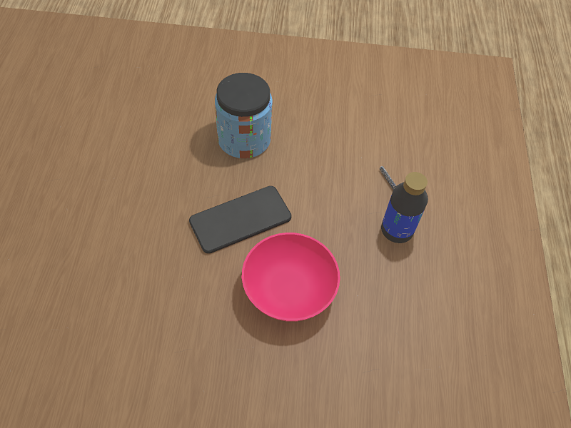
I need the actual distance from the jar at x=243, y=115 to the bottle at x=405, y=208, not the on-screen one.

274mm

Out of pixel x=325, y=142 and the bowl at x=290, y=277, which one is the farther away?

pixel x=325, y=142

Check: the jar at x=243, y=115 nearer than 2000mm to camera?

yes

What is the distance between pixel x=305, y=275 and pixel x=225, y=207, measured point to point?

165mm

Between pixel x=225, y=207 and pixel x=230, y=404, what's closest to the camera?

pixel x=230, y=404

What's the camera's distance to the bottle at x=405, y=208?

831mm

